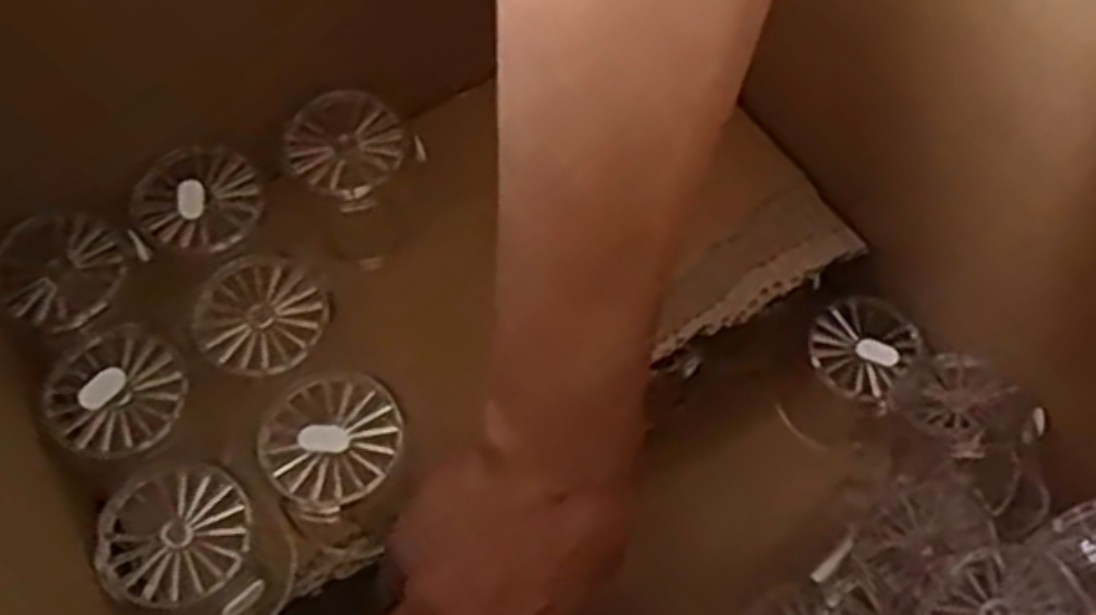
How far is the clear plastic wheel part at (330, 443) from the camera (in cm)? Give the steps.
Edges: (256, 443), (404, 443)
True span ≈ 5.2 cm
Span in the image = 404 - 256 = 148 px
Focal length ≈ 1100 px
Distance from the camera = focal length · true span / span in the image = 1100 · 5.2 / 148 = 38.6 cm
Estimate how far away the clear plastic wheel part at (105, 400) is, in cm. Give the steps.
Edges: (41, 392), (187, 391)
True span ≈ 5.3 cm
Span in the image = √((187 - 41)² + (392 - 391)²) = 146 px
Distance from the camera = focal length · true span / span in the image = 1100 · 5.3 / 146 = 39.9 cm
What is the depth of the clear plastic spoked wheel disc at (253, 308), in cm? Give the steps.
Edges: (192, 315), (330, 315)
True span ≈ 5.2 cm
Span in the image = 330 - 192 = 138 px
Distance from the camera = focal length · true span / span in the image = 1100 · 5.2 / 138 = 41.4 cm
